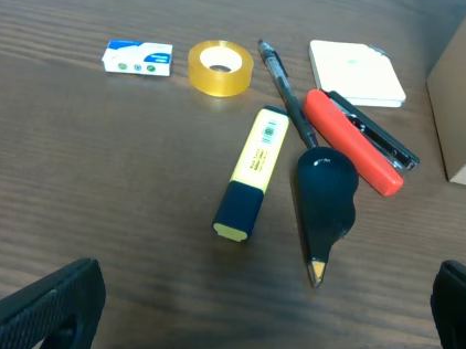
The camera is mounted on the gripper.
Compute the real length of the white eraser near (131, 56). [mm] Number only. 53
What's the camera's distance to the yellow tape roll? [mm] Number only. 311
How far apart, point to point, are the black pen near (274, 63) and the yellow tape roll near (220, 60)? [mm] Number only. 51
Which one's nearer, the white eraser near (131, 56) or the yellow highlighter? yellow highlighter
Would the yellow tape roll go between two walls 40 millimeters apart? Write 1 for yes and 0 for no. 0
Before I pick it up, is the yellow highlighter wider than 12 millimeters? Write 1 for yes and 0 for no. 1
